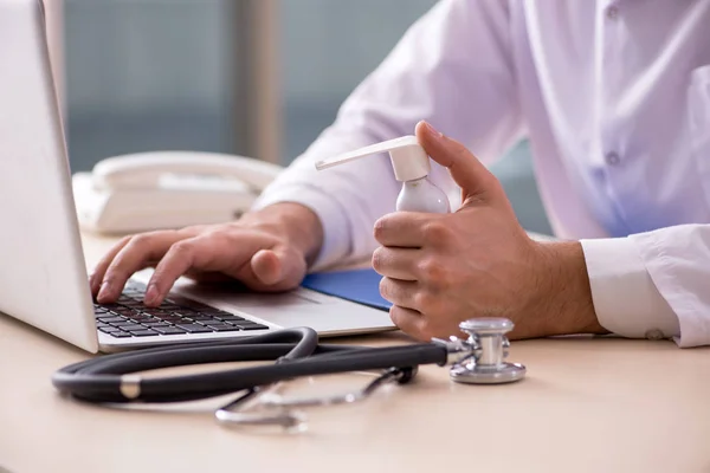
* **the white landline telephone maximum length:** 0.2 m
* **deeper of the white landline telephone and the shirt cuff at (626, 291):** the white landline telephone
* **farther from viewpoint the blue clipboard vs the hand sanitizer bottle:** the blue clipboard
